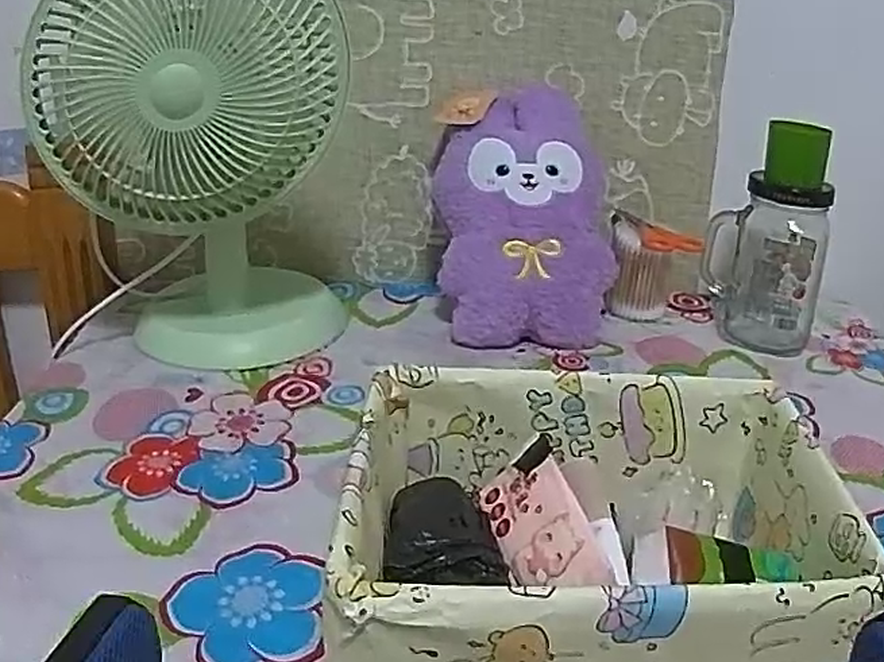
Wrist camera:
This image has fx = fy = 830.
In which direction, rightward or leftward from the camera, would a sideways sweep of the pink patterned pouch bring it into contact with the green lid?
Rightward.
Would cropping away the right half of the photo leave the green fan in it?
Yes.
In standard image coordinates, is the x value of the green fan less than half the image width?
Yes.
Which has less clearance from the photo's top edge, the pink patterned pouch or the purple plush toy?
The purple plush toy.
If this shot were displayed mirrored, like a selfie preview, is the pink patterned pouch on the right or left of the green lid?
Right.
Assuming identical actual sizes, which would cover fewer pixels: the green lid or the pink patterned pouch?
The green lid.
